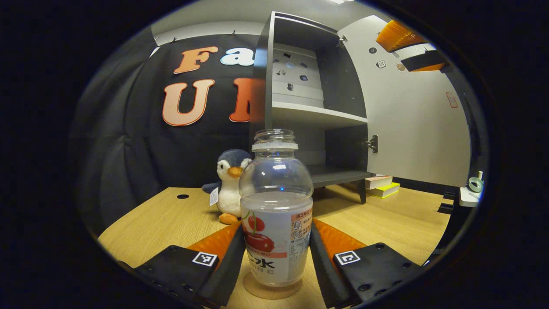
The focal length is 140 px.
> distance from the plush penguin at pixel (230,182) to the dark cabinet at pixel (298,77)? Tell me briefly.
Best guess: 645 mm.
> how far away is the plush penguin at pixel (230,182) from the camera in this shot
Tell me briefly.
Maybe 352 mm.
> What's the camera's distance to pixel (356,126)? Tell me briefly.
441 mm or so.
> In this picture, how far from the camera is pixel (190,215)? Tell me briefly.
348 mm from the camera.
> Camera distance of the dark cabinet at pixel (298,77)? Tell me briefly.
That's 615 mm.
> How far away from the viewer does pixel (191,140) sit? Tell me briefly.
Approximately 633 mm.
